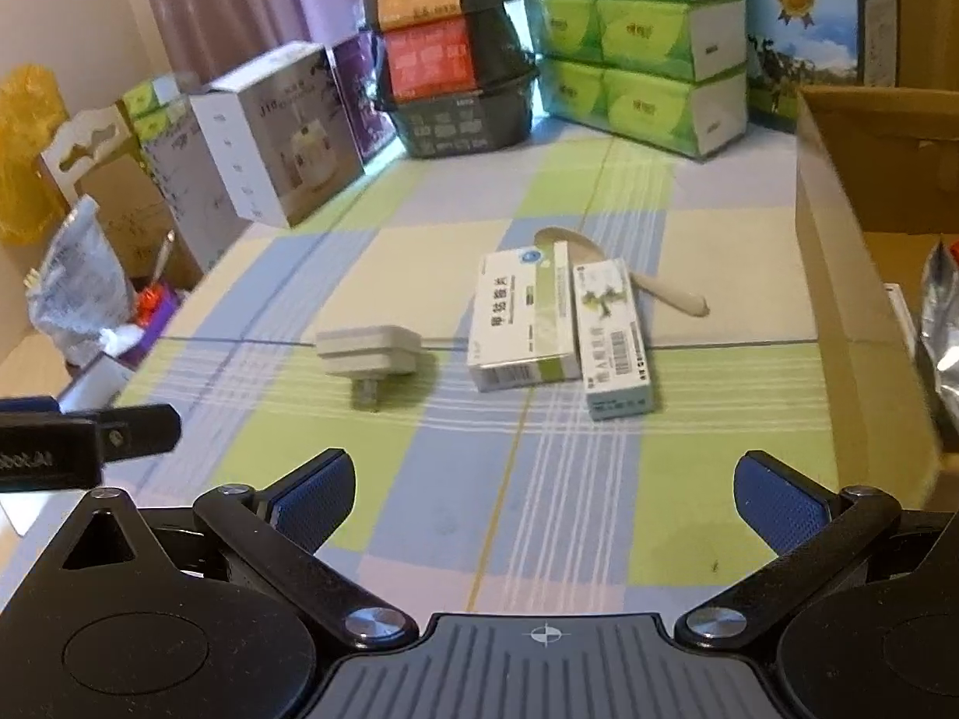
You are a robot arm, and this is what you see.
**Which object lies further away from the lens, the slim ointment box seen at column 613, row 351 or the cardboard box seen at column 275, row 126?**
The cardboard box, it's more distant.

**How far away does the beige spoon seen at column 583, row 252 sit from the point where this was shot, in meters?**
Close to 0.455 meters.

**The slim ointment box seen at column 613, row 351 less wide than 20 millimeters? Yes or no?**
no

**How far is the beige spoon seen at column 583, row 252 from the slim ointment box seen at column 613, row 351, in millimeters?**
I get 122 millimeters.

